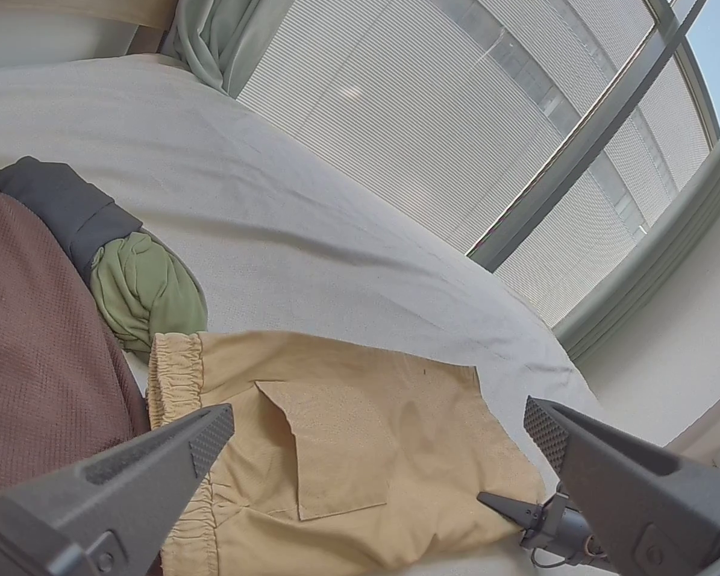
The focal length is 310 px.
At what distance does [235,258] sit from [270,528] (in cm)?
30.6

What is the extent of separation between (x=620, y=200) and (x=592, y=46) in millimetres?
789

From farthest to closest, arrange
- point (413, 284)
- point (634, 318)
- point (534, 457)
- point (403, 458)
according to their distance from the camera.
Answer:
1. point (634, 318)
2. point (413, 284)
3. point (534, 457)
4. point (403, 458)

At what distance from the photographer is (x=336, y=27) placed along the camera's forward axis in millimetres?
888

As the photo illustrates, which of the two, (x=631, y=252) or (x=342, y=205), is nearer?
(x=342, y=205)

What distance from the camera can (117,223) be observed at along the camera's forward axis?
0.238 metres

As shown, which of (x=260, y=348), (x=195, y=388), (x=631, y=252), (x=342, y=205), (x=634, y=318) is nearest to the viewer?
(x=195, y=388)

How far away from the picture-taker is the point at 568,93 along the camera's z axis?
3.482 ft

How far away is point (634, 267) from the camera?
1371 mm

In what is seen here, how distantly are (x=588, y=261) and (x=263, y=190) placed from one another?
1712 millimetres

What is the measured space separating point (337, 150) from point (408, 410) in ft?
3.515

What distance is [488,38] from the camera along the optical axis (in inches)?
36.62

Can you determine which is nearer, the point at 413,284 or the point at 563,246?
the point at 413,284

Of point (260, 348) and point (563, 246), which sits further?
point (563, 246)

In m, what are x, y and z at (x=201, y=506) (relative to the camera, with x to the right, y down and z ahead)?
(-0.089, 0.125, 0.148)

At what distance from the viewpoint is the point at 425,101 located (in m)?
1.076

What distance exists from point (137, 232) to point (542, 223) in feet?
5.072

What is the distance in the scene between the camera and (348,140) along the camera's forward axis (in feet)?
3.754

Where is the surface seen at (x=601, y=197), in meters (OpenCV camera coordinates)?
(1.207, -0.423, 1.263)

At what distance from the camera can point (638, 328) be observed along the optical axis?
152.9 cm

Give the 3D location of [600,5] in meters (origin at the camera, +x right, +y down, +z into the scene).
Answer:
(1.071, -1.223, 0.800)

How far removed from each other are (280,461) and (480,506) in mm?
251

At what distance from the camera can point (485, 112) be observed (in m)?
1.111
